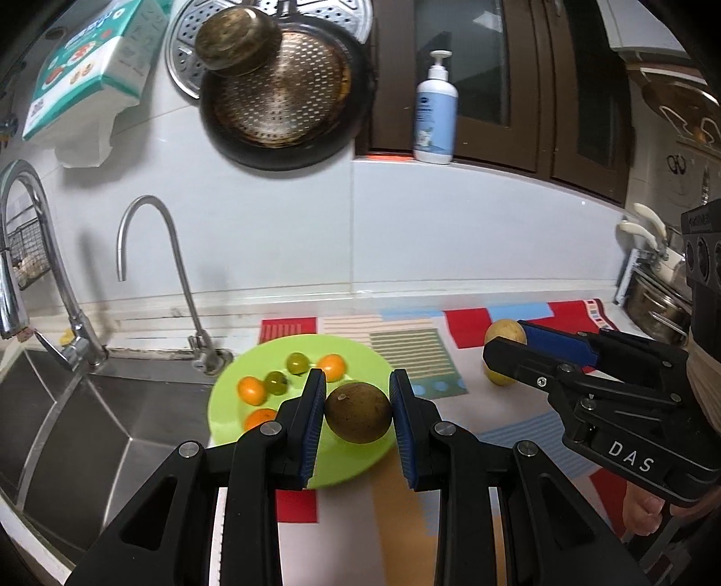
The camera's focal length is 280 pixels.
Query: Which is nearer in depth, the point at (421, 480) or the point at (398, 465)? Reply in plain English.
Result: Of the point at (398, 465) and the point at (421, 480), the one nearer the lens is the point at (421, 480).
Query: What depth does the camera see the point at (321, 282) at? Reply in plain English.
Result: The z-distance from the camera to the point at (321, 282) is 0.428 metres.
Query: From the camera, how far is the point at (294, 133)? Reply in plain English.
Result: In this image, the depth of the point at (294, 133) is roughly 0.274 metres.
Query: The point at (493, 130): more than 0.2 metres from the lens or not?
Result: Yes
